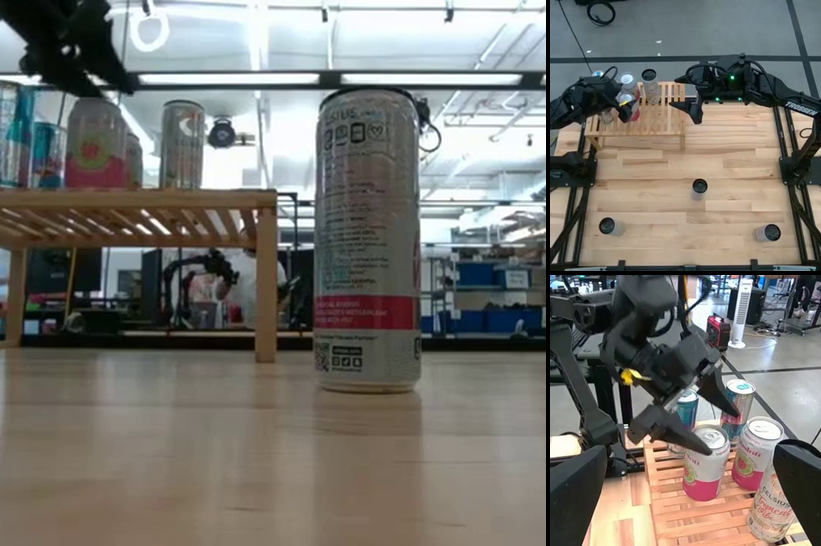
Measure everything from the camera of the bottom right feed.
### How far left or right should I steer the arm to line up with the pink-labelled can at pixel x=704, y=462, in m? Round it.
0.04 metres to the right

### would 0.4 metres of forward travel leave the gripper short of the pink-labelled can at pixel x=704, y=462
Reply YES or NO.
NO

